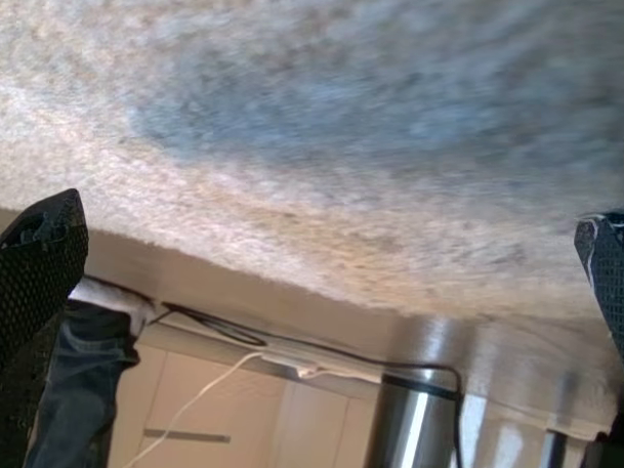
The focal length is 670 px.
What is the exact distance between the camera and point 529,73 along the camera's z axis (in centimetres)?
8.8

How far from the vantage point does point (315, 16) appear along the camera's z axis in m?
0.086

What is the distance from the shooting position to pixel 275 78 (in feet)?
0.347

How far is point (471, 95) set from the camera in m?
0.097

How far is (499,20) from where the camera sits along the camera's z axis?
0.079 m

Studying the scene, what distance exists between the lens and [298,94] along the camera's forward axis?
0.361 ft

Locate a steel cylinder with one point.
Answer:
(407, 459)

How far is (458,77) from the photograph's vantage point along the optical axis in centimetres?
9.3

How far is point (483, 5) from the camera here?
0.077 metres
